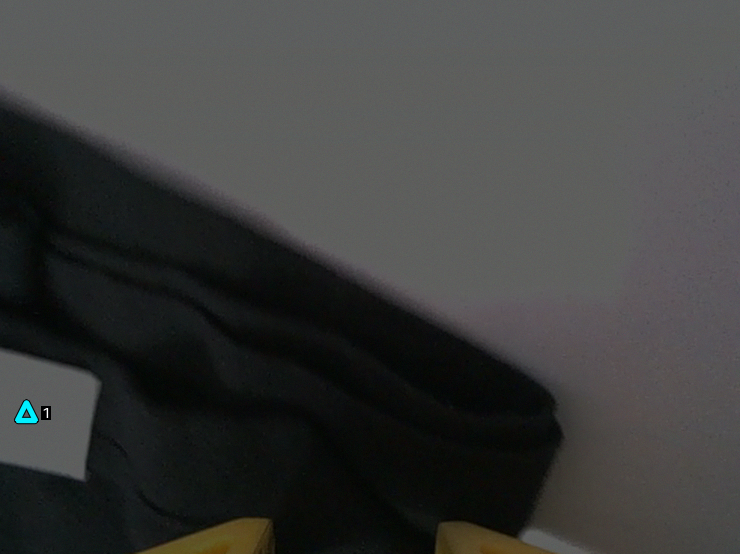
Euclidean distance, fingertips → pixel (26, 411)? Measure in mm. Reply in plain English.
84 mm from the fingertips.
